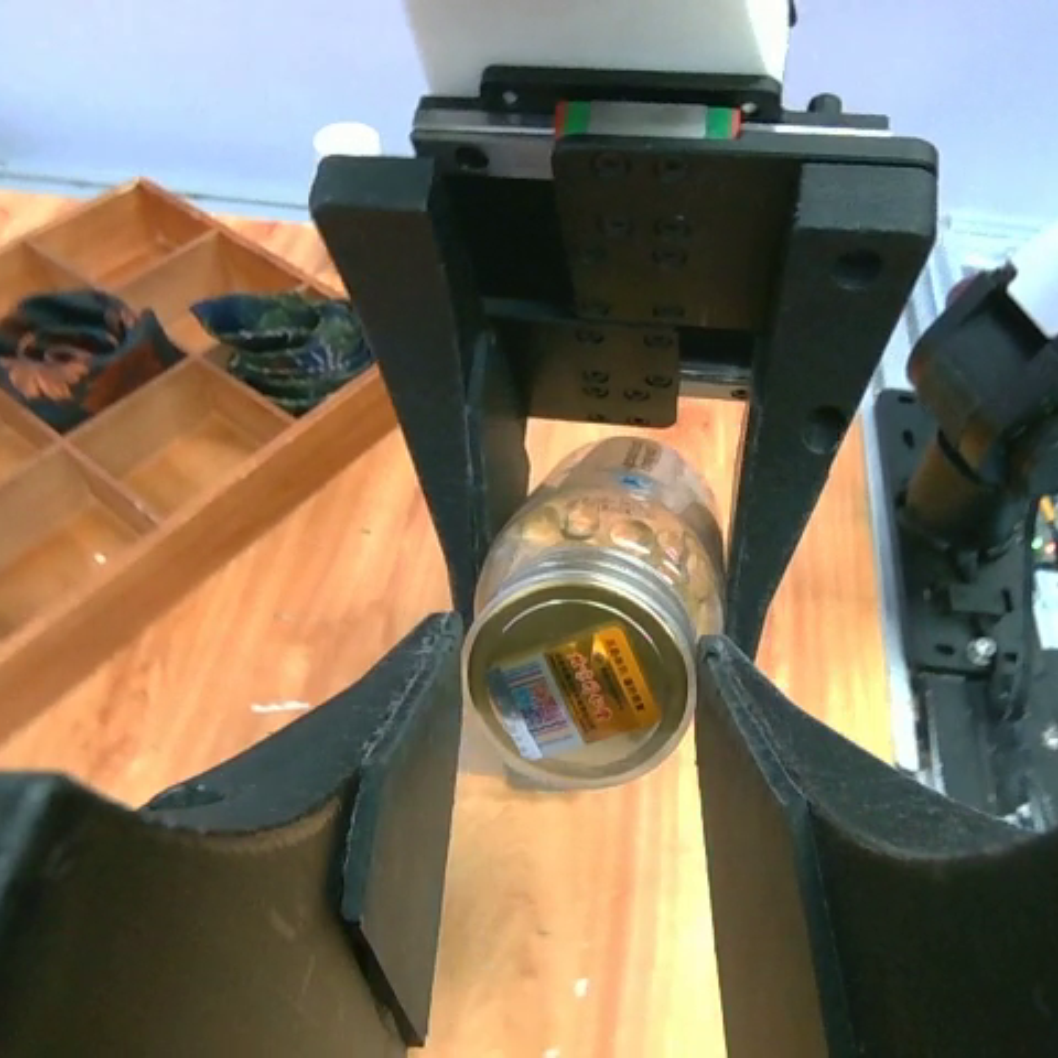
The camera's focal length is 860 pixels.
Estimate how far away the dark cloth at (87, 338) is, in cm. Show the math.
Physical size ≈ 7.5 cm
Endpoints: (9, 391), (130, 310)
Size in pixels = sqrt((130 - 9)^2 + (391 - 310)^2) = 146 px
Distance = focal length * physical size / size in pixels = 860 * 7.5 / 146 = 44.2 cm
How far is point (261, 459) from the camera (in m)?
0.44
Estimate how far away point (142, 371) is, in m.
0.46
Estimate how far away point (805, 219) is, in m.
0.13
